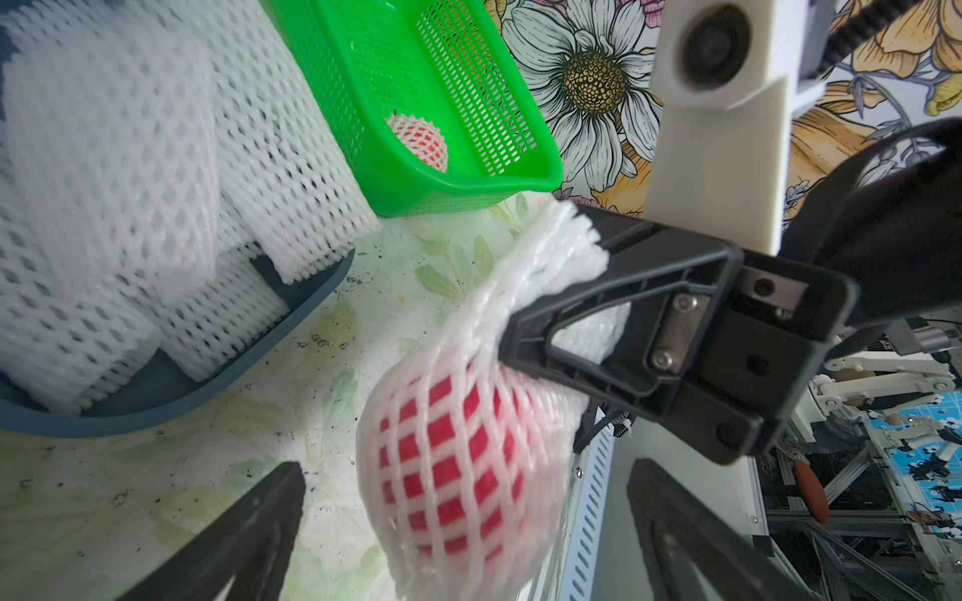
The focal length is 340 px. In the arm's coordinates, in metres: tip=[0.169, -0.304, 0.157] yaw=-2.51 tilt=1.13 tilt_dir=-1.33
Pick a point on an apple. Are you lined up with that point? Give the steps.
Apple: at (447, 437)
Where the gripper would land if lowered vertically: (471, 481)
Offset right in the image: about -0.014 m
Offset up in the image: about 0.009 m
Image right, in the arm's axes = (cos(yaw), sin(yaw)) = (cos(-2.51), sin(-2.51)) = (-0.807, -0.590)
Image up, in the arm's axes = (-sin(yaw), cos(yaw)) = (0.590, -0.807)
Move = offset right * image right + offset up * image up = -0.014 * (-0.807, -0.590) + 0.009 * (0.590, -0.807) = (0.017, 0.001) m
Target = tip + move = (0.169, -0.304) + (0.017, 0.001) = (0.186, -0.303) m
Length of the move = sqrt(0.017^2 + 0.001^2) = 0.017 m
Lined up (within 0.02 m)? 0.017 < 0.02, so yes
